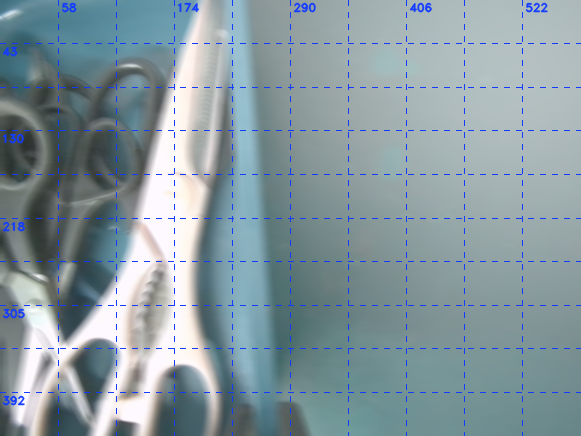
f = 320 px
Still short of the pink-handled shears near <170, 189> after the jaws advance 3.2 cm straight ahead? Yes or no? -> yes
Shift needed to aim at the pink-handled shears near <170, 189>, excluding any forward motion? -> left 3.5 cm, up 5.3 cm
